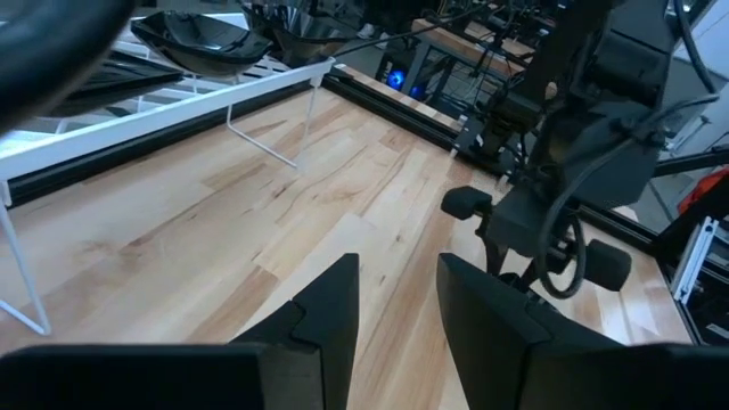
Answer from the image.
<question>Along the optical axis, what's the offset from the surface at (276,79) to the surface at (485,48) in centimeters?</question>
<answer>139.6</answer>
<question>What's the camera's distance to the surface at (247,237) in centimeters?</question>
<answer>39.2</answer>
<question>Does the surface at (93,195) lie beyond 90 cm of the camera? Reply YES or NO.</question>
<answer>NO</answer>
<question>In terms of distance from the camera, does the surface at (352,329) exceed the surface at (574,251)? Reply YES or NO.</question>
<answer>NO</answer>
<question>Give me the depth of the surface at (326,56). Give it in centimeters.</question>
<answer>41.6</answer>
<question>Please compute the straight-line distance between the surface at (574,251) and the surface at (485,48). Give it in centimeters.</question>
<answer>165.2</answer>
